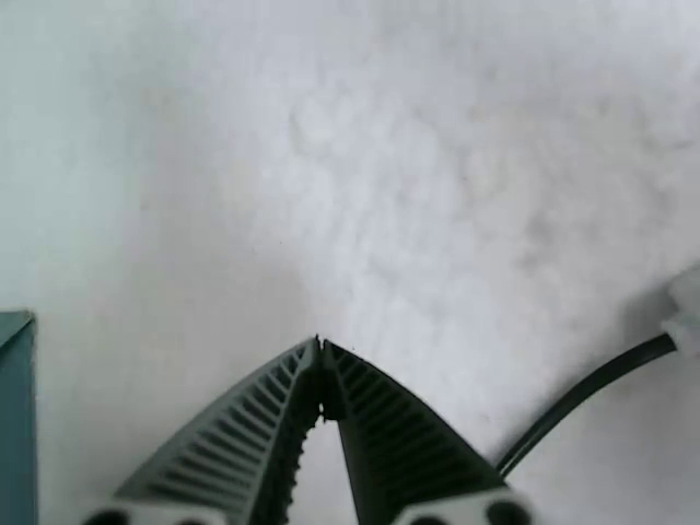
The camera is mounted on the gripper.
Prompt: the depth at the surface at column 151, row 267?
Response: 15.9 cm.

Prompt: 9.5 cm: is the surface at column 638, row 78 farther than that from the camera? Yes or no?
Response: Yes.

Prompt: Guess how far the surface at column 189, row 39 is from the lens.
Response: 15.9 cm.

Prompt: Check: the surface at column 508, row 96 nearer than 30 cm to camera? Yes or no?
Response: Yes.

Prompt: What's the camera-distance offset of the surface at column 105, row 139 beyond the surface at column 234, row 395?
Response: 5.8 cm.

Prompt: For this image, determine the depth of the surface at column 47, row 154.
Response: 16.6 cm.

